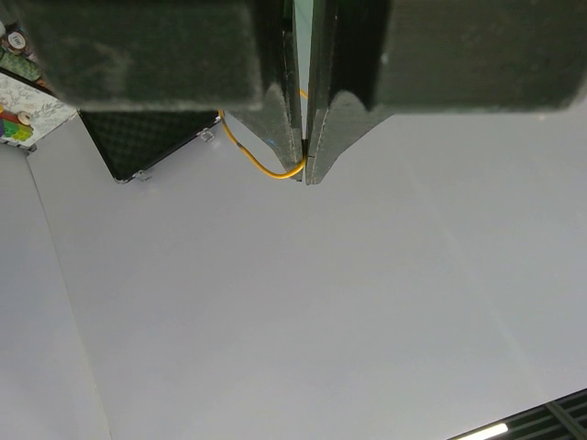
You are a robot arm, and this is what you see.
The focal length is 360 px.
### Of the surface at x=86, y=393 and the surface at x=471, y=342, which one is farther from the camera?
The surface at x=86, y=393

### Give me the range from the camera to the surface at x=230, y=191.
76.8 cm

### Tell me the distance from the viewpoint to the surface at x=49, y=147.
92.7 cm

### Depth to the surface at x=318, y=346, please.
67.1 cm

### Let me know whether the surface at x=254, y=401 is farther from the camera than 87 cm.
No

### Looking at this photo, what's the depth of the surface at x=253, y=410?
68.9 cm

